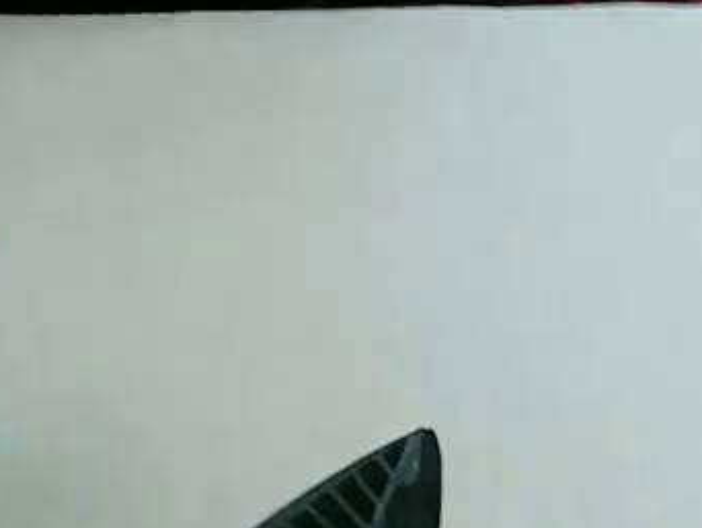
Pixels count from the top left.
point <436, 403> depth (mm) ... 389
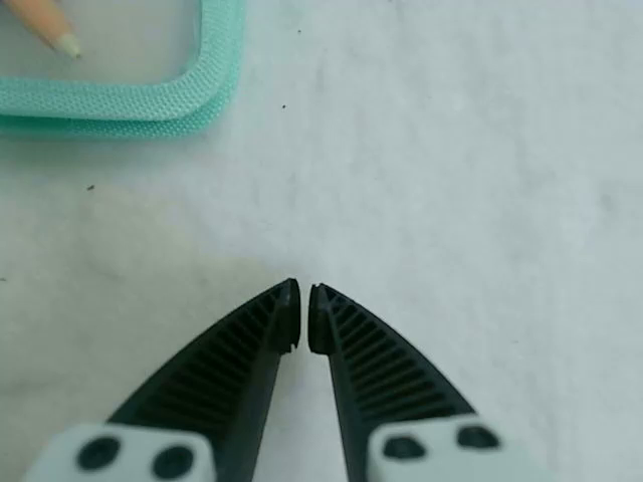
point <572, 121> depth (mm) ... 169
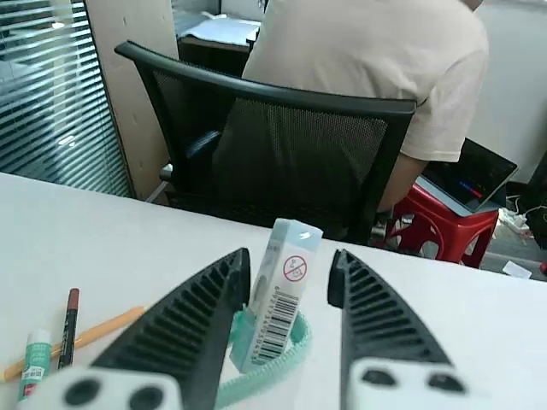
point <187, 20> depth (mm) ... 1610
